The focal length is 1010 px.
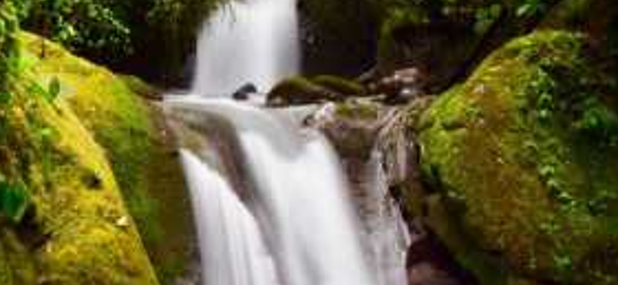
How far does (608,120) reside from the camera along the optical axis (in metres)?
5.86

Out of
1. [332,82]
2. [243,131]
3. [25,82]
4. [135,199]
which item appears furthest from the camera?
[332,82]

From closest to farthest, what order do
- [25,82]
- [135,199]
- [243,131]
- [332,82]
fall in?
1. [25,82]
2. [135,199]
3. [243,131]
4. [332,82]

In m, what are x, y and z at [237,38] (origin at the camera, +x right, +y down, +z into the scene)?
(-0.72, -1.04, 10.07)

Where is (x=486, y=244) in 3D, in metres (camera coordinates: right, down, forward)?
(0.93, 0.53, 5.48)

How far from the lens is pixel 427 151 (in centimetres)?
589

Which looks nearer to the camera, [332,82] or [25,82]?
[25,82]

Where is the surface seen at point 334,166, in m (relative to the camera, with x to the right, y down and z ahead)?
(0.16, 0.15, 6.53)

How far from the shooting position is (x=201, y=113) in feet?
22.1

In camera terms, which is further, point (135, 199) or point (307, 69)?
point (307, 69)

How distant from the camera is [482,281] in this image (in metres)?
5.47

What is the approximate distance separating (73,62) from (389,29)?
3875 mm

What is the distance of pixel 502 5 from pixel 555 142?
1672 mm

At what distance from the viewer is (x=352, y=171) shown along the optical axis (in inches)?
258

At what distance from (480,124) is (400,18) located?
3.22 meters

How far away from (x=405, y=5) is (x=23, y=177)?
525cm

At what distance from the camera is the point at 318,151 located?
6.62 m

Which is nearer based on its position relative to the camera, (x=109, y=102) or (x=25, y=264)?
(x=25, y=264)

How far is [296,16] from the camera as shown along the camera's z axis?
1020 centimetres

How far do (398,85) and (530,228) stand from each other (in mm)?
3002

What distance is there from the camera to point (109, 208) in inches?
180

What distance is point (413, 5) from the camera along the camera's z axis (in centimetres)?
881

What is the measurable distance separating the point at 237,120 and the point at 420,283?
1.78 meters
